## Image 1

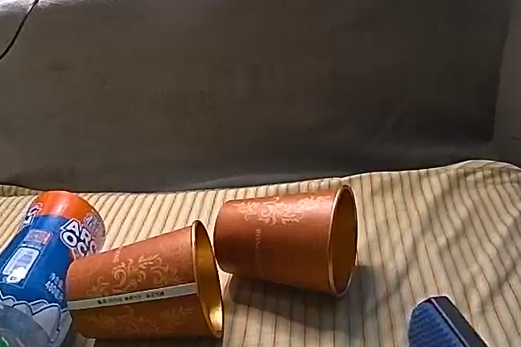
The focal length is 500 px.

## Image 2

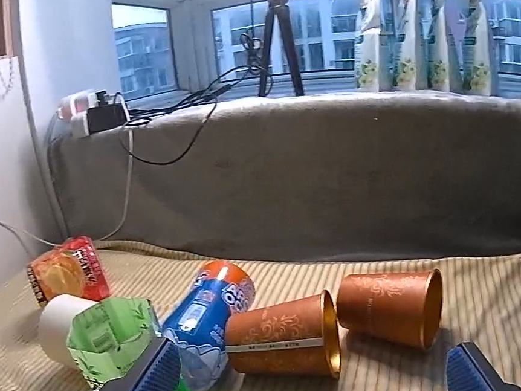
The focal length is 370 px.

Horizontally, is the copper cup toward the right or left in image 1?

left

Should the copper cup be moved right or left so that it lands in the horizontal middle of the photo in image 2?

left

